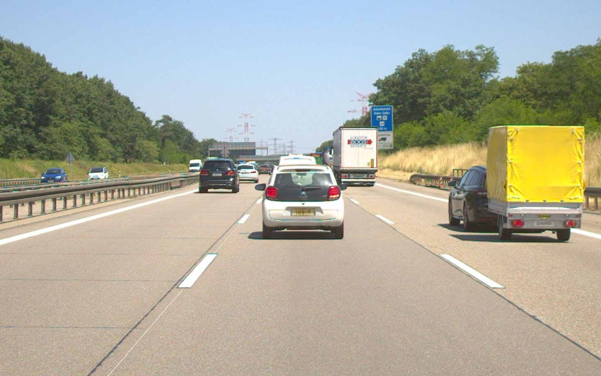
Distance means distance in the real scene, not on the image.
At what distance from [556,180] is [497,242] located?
2132mm

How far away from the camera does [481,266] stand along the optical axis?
20827 millimetres

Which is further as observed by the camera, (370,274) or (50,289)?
(370,274)

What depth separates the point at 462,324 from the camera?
534 inches

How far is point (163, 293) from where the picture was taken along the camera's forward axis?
1648 centimetres

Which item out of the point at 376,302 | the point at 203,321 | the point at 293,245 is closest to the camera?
the point at 203,321

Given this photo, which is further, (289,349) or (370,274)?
(370,274)

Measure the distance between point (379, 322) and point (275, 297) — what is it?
2.64m

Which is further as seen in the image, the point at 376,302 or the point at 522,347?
the point at 376,302

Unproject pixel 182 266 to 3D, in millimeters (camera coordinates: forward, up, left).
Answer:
(20474, -1127, 1701)

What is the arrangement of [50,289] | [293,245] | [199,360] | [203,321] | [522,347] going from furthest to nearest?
1. [293,245]
2. [50,289]
3. [203,321]
4. [522,347]
5. [199,360]

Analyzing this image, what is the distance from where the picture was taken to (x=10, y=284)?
17285 millimetres

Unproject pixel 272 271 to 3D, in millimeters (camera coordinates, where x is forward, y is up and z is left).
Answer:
(19746, -1156, 394)

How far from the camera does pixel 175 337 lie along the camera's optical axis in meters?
12.3

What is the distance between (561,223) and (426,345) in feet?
47.0

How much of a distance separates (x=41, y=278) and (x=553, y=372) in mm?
9576

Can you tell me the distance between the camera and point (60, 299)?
1571cm

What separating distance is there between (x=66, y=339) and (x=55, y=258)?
390 inches

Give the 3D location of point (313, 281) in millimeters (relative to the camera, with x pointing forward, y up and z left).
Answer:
(18113, -1192, -162)

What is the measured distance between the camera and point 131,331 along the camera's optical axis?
41.8ft

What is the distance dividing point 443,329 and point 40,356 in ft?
12.5

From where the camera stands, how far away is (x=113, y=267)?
20143 mm

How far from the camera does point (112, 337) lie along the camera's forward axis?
12.3 metres
